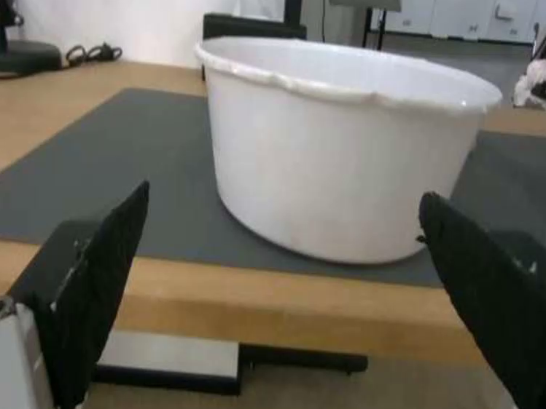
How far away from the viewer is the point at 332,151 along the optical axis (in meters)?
0.21

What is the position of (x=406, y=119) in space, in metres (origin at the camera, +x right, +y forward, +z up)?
(0.073, 0.197, 0.035)

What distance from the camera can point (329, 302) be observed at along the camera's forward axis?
0.724 feet

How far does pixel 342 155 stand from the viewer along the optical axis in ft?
0.68

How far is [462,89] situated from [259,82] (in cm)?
18.5

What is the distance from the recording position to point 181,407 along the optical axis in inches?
42.46

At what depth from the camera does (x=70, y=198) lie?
0.903 feet

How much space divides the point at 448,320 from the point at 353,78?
0.22 metres

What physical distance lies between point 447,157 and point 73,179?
0.29 m

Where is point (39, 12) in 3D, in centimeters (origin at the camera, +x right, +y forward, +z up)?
(-52.4, 76.0, 32.3)

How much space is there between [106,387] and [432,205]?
1217mm

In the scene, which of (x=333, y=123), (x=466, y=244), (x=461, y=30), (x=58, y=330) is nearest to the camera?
(x=58, y=330)

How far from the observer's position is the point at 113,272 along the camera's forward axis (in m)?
0.10

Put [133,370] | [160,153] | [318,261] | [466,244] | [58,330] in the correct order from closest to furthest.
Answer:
[58,330] → [466,244] → [318,261] → [160,153] → [133,370]

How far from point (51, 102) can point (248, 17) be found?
1.311ft

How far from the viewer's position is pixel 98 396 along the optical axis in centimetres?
106.8

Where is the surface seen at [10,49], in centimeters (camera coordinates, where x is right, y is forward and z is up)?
(-46.6, 60.0, 20.7)

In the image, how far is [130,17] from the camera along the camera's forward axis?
0.77 meters

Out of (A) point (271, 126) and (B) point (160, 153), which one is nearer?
(A) point (271, 126)

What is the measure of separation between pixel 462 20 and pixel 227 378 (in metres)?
2.70

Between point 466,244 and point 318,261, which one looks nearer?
point 466,244

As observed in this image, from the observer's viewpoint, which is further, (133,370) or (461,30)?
(461,30)

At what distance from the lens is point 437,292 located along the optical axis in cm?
23.9
